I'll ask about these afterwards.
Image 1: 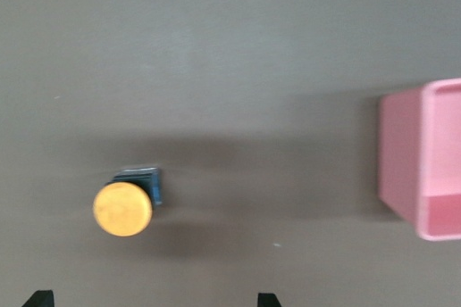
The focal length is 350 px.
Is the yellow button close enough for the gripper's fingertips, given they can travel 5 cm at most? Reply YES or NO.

NO

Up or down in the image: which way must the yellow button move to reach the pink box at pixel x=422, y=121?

up

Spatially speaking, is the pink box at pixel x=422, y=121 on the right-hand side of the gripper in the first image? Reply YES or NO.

YES

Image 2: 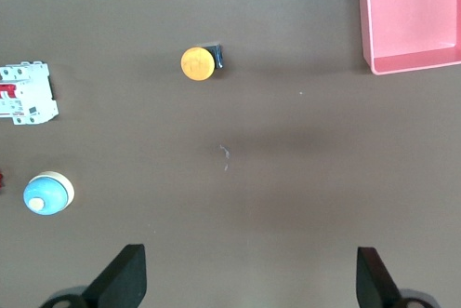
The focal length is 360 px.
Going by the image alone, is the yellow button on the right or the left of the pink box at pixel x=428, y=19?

left

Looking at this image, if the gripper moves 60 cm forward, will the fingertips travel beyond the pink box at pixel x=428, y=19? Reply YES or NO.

YES

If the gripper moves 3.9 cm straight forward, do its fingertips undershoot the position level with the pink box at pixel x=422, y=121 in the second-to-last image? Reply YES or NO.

YES

